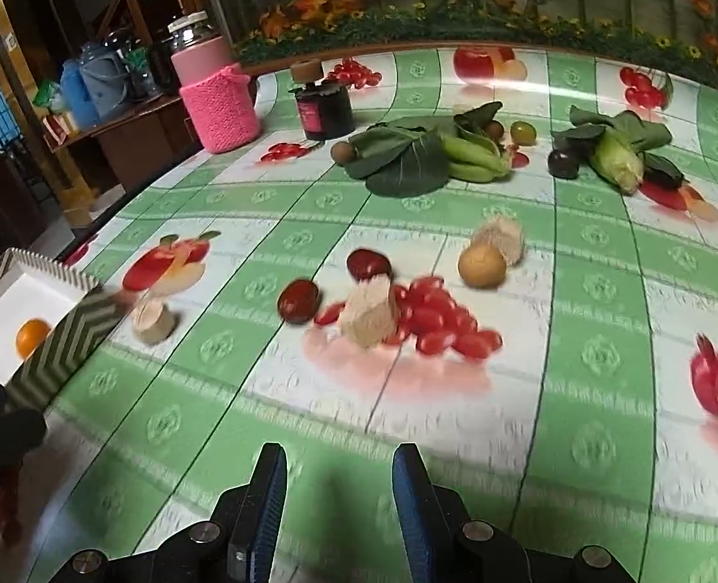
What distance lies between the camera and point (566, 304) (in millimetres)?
191

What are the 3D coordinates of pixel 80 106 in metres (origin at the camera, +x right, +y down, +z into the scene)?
(-1.148, -0.858, 1.274)

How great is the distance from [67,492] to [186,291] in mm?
152

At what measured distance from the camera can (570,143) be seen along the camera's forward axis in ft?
0.93

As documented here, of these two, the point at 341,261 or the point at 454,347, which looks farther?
the point at 341,261

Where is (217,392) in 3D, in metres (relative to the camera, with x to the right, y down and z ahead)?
(-0.071, 0.049, 0.186)

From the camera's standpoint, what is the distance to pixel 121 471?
156mm

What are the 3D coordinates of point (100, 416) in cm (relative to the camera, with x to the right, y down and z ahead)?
(-14.7, 6.6, 18.5)

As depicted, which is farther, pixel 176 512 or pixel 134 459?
pixel 134 459

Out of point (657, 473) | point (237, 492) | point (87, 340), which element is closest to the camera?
point (237, 492)

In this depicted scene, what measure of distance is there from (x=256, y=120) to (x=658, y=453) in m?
0.51

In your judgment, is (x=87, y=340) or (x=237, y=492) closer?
(x=237, y=492)

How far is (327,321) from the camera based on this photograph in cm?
20.9

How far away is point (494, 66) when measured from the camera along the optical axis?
417 millimetres

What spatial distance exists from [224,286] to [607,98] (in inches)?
18.22

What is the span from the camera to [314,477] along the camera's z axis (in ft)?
0.48

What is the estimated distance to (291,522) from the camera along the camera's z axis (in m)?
0.13

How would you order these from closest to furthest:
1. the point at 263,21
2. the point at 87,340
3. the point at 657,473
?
1. the point at 657,473
2. the point at 87,340
3. the point at 263,21

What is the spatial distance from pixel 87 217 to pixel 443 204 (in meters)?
2.27

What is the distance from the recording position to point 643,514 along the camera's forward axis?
10.7 cm

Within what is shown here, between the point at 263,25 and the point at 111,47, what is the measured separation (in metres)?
0.65

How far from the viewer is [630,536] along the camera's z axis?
0.338 ft

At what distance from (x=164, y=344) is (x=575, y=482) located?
0.746ft
